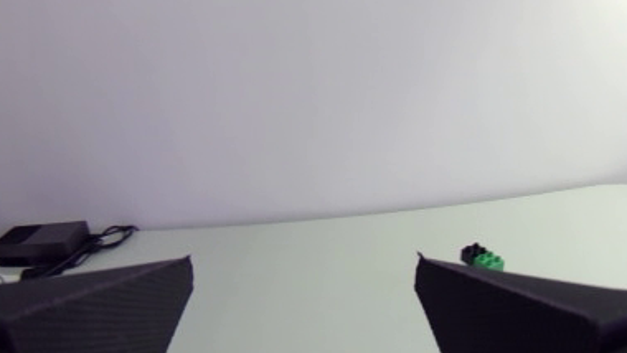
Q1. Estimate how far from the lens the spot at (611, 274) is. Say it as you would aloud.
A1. forty-five centimetres

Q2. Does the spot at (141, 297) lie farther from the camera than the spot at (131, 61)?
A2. nope

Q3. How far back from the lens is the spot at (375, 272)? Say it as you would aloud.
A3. fifty-eight centimetres

